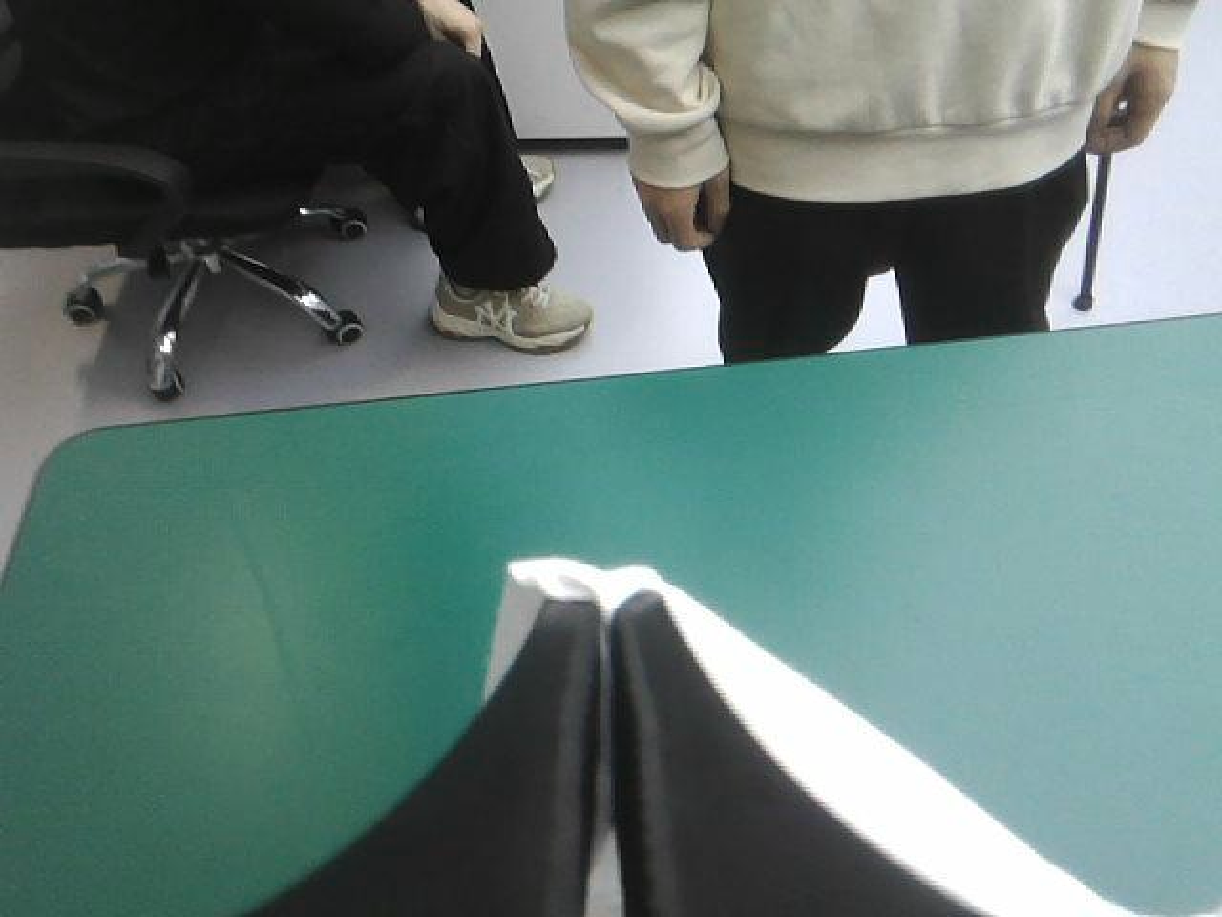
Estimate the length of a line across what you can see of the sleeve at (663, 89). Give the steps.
Physical span ≈ 9.6 cm
Opposite edges: (595, 97), (719, 83)
Span in pixels = sqrt((719 - 595)^2 + (97 - 83)^2) = 125 px
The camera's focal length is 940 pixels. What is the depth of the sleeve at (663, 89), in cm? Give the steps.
Distance = focal length * physical span / span in pixels = 940 * 9.6 / 125 = 72.2 cm
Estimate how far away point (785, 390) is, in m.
0.59
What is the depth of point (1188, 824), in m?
0.42
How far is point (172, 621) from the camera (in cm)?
49.5
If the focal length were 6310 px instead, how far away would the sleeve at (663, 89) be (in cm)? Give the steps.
Distance = focal length * physical span / span in pixels = 6310 * 9.6 / 125 = 484.6 cm
